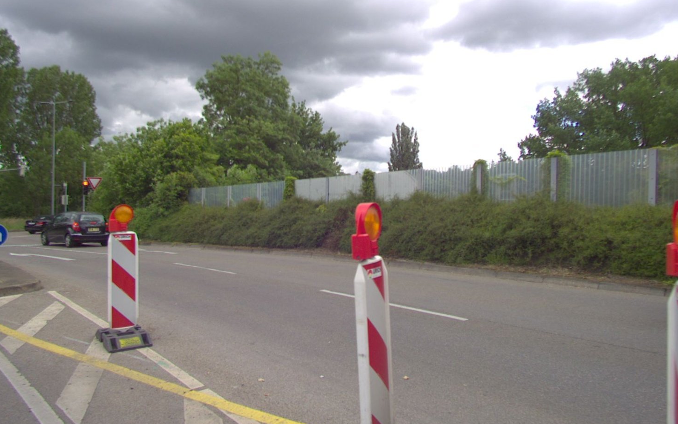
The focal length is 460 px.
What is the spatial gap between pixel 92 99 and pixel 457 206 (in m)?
77.5

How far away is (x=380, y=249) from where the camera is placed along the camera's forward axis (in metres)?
13.1

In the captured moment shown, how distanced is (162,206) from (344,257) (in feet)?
39.3

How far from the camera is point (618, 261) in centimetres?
901

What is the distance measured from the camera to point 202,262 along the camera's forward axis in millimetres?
11176

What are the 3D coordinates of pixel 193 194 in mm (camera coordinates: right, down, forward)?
(-7328, -858, 23063)

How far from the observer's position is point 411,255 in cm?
1229

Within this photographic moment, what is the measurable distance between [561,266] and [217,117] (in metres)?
28.2

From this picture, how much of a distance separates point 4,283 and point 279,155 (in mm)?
24998

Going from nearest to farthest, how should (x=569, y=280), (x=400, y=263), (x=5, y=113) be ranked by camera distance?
(x=569, y=280) → (x=400, y=263) → (x=5, y=113)

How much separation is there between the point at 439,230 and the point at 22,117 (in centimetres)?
7619

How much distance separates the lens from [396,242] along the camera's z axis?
41.7 feet

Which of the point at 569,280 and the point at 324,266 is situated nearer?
the point at 569,280

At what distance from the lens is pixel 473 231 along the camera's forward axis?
1116 centimetres

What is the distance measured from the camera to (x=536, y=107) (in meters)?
30.6

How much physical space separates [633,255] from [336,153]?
109 feet

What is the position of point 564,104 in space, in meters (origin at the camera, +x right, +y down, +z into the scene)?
(13.97, -6.49, 29.00)

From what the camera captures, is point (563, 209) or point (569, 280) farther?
point (563, 209)

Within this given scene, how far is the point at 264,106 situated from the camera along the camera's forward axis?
3714 centimetres

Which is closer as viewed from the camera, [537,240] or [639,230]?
[639,230]

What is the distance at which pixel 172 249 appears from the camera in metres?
15.5

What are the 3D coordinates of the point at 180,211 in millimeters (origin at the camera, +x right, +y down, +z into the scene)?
(-7427, -36, 21406)

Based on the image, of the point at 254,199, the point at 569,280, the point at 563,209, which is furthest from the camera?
the point at 254,199
